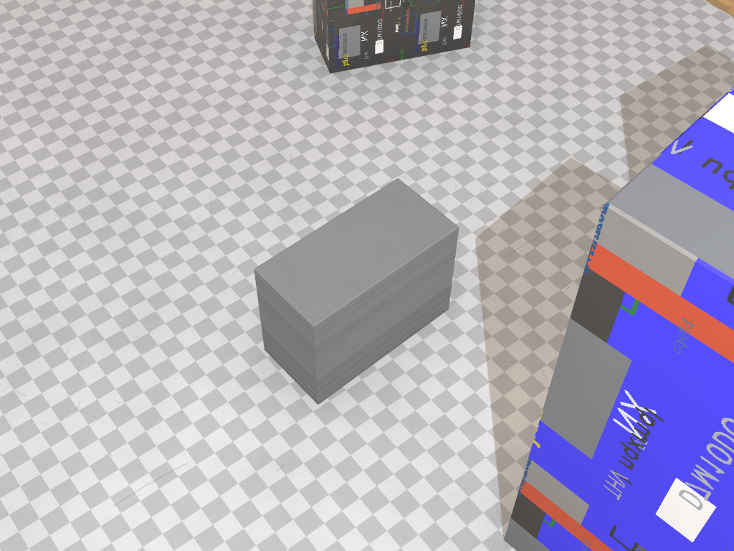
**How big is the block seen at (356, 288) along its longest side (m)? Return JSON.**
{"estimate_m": 0.107}

